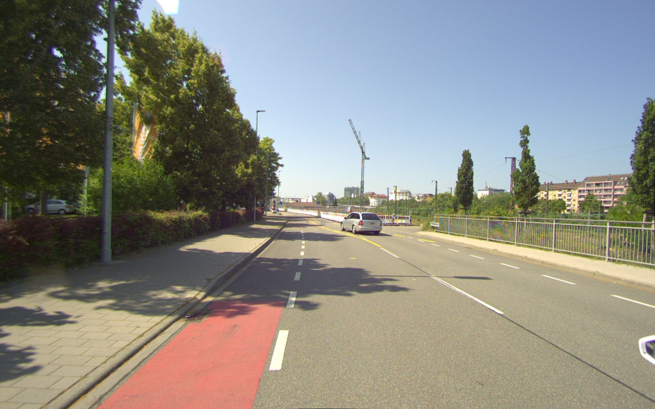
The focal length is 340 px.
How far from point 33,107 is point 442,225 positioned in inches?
900

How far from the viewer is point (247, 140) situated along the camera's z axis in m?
31.1

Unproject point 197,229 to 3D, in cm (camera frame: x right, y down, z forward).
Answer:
(-585, 96, 1481)

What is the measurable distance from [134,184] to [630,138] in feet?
60.6

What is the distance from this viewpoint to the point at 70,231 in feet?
21.7

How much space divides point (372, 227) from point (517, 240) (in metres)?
7.71

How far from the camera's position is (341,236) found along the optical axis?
1761cm

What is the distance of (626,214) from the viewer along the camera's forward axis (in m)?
12.1

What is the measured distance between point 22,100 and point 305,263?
6979 millimetres

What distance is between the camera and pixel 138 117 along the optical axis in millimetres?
16139

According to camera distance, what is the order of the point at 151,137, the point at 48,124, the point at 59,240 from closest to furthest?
the point at 59,240 → the point at 48,124 → the point at 151,137

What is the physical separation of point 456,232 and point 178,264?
63.0 feet

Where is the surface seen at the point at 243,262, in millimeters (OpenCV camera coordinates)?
(-2321, 1438, 9002)

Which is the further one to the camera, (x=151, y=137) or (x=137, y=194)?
(x=151, y=137)

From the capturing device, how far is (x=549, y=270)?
30.4ft

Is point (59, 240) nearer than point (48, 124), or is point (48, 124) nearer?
point (59, 240)

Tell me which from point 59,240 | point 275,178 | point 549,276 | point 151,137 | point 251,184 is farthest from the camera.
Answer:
point 275,178

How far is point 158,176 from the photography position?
47.6 feet

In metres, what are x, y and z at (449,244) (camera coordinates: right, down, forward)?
(5.44, 1.67, 15.35)

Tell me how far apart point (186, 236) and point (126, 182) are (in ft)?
10.2

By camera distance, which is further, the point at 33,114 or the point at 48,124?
the point at 48,124

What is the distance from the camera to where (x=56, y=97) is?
6914 mm

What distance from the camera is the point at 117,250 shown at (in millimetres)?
8522
